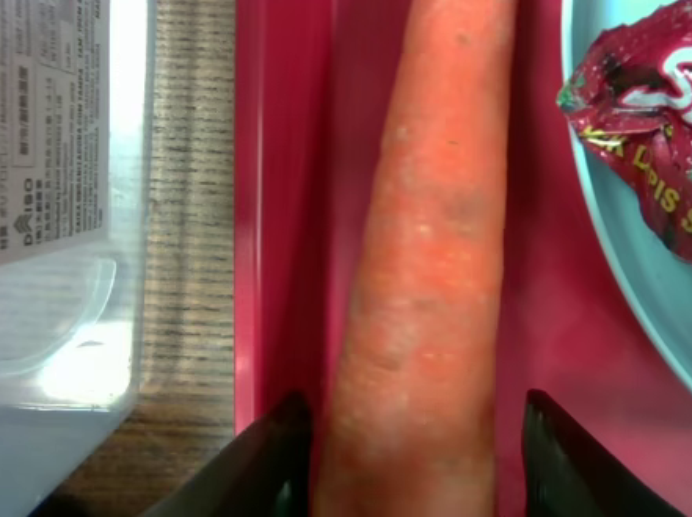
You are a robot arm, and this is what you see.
Tell the distance of the fingers tips to the carrot at x=408, y=433.

1.9 centimetres

